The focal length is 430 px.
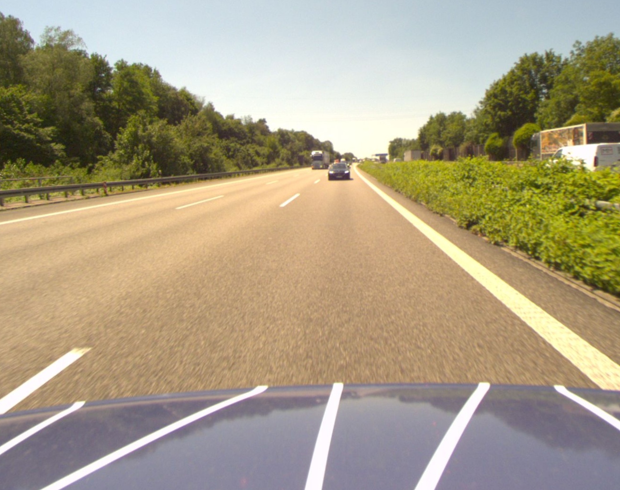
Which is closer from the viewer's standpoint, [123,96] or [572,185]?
[572,185]

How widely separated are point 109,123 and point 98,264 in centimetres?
6734

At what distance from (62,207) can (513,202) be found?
1774 centimetres

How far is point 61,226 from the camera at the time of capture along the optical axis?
12.9m

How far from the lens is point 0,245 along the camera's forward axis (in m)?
10.2

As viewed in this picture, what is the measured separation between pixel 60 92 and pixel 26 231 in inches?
2053

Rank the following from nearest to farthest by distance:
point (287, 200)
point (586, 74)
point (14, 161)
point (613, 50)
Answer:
point (287, 200), point (613, 50), point (586, 74), point (14, 161)

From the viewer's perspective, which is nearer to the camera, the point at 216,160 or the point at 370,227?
the point at 370,227

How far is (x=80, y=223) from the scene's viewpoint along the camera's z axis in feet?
43.9

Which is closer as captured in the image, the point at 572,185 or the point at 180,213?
the point at 572,185

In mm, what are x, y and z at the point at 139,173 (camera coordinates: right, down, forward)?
(-13453, -5902, 34719)

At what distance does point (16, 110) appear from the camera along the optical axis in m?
44.8

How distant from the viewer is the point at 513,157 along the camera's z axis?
6033cm

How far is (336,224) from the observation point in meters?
11.4

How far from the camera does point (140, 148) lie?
37.7 meters

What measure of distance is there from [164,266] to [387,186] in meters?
19.6

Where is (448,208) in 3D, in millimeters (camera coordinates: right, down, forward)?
(3638, -989, 11025)

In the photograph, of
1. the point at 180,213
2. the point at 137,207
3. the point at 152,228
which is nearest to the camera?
the point at 152,228

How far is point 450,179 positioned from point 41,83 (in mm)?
64008

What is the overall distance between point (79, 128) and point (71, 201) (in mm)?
36451

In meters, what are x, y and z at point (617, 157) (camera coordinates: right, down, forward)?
(13.28, -3.75, 17.35)

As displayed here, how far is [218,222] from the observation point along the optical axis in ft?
41.3

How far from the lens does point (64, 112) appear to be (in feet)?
172
